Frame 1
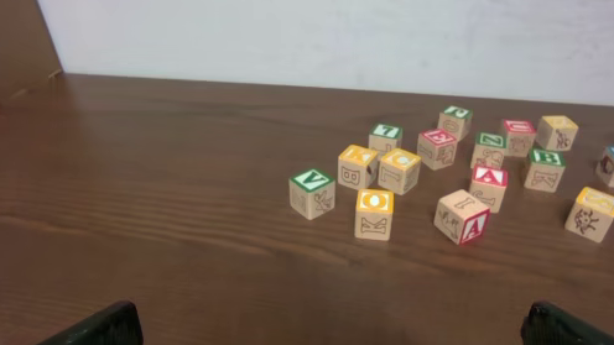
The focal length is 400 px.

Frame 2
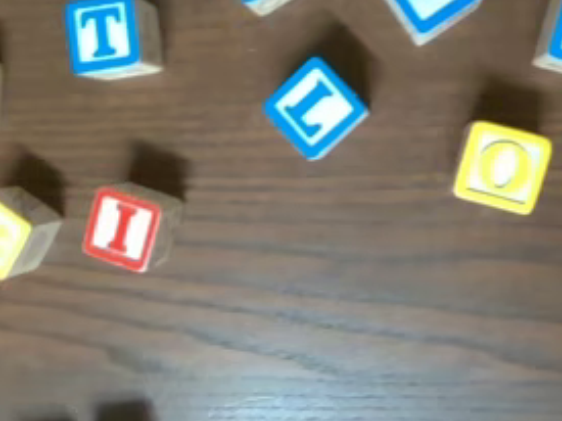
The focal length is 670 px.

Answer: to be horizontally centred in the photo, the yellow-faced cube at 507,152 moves left.
